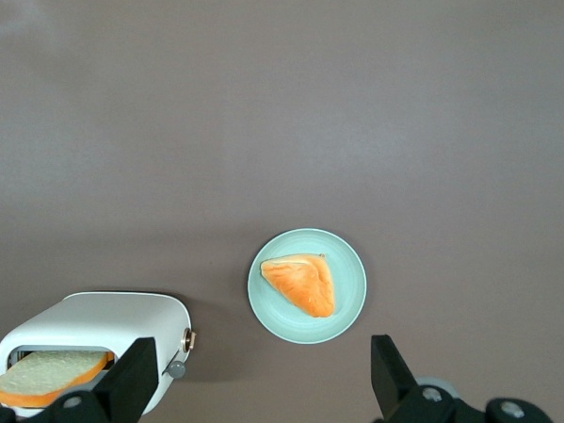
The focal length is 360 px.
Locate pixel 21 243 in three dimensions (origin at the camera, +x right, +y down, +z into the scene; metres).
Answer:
(-0.455, 0.056, 0.639)

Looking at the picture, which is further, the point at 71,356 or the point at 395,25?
the point at 395,25

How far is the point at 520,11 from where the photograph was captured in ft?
1.937

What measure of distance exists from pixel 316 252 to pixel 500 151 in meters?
0.361

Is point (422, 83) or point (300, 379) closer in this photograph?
point (422, 83)

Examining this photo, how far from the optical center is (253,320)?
64.6 cm

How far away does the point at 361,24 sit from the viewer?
59.6cm

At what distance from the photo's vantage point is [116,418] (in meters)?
0.108

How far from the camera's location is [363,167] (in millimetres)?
618

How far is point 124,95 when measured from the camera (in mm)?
613

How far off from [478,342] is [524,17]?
0.567 metres

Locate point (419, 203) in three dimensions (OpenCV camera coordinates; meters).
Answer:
(0.238, -0.013, 0.622)

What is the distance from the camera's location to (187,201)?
0.628m

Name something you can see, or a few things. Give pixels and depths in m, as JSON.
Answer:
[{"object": "small grey toaster button", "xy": [176, 368], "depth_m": 0.517}]

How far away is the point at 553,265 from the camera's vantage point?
2.062ft

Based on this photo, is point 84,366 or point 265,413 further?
point 265,413

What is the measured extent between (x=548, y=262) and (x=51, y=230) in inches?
34.51

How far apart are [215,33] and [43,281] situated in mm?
522
